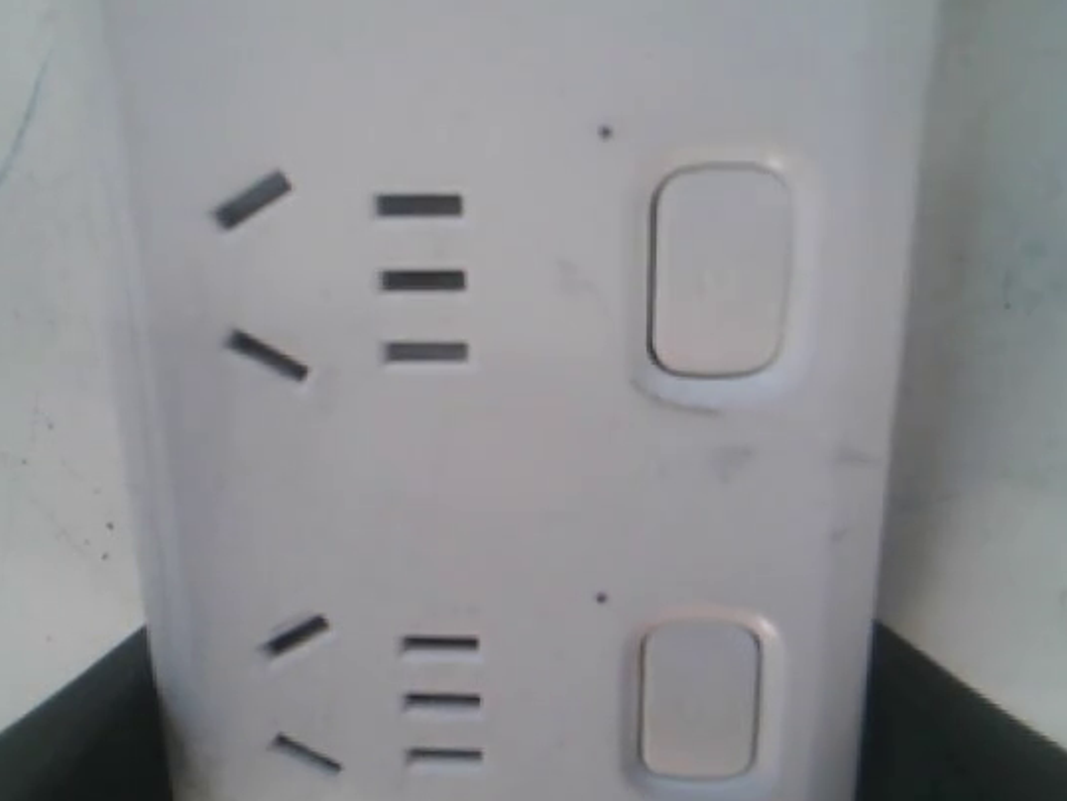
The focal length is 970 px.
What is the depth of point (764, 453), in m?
0.069
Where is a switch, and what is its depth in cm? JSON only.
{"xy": [720, 217], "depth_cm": 6.4}
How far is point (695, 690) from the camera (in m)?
0.077
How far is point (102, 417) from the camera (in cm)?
12.2
